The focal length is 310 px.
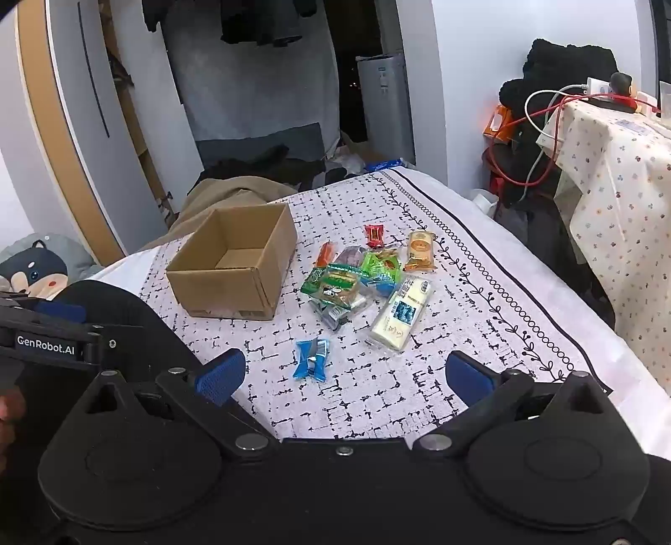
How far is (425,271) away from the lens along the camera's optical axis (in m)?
0.48

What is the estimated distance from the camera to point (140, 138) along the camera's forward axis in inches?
61.41

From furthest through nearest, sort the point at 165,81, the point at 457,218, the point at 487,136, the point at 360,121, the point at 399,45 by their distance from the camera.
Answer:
1. the point at 360,121
2. the point at 399,45
3. the point at 165,81
4. the point at 487,136
5. the point at 457,218

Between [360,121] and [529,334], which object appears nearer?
[529,334]

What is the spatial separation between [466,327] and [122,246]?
1275mm

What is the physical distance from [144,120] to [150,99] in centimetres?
14.8

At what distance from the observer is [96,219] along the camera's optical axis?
3.054 ft

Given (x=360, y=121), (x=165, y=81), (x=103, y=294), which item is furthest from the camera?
(x=360, y=121)

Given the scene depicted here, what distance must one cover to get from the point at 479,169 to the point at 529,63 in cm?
51.9

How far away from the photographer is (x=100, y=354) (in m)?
0.12

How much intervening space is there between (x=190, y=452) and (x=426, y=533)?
1.76 inches

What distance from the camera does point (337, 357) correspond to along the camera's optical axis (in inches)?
15.32

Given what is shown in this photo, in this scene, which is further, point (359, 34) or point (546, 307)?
point (359, 34)

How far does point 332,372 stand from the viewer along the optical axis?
37.1 centimetres

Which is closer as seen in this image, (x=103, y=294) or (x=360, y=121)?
(x=103, y=294)

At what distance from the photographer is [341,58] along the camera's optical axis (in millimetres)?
1857

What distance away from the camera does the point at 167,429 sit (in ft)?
0.18

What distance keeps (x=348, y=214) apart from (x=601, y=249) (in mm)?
492

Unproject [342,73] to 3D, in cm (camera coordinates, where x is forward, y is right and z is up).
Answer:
(192.3, -1.2, 145.5)

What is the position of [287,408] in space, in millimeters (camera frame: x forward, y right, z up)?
(341, -67, -156)

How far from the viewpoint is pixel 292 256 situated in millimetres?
586

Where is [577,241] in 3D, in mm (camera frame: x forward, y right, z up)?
(324, 306, 45)

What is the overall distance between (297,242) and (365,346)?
0.977ft
